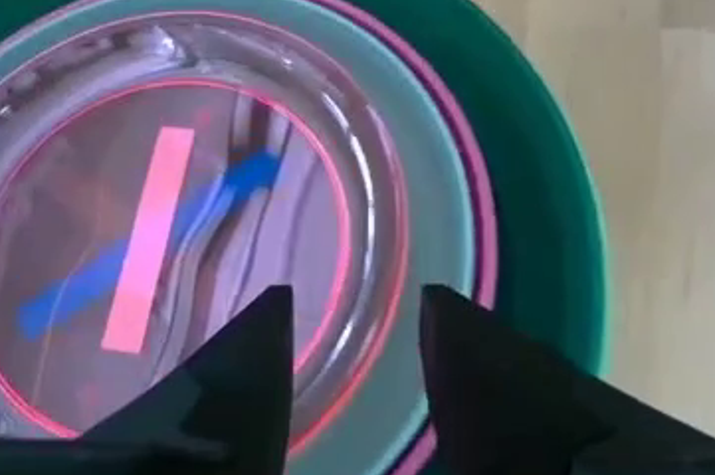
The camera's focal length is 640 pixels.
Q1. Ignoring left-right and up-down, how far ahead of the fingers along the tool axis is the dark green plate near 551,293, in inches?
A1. 2.3 inches

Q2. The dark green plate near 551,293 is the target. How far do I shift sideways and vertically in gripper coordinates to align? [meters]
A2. 0.060 meters to the right, 0.029 meters down

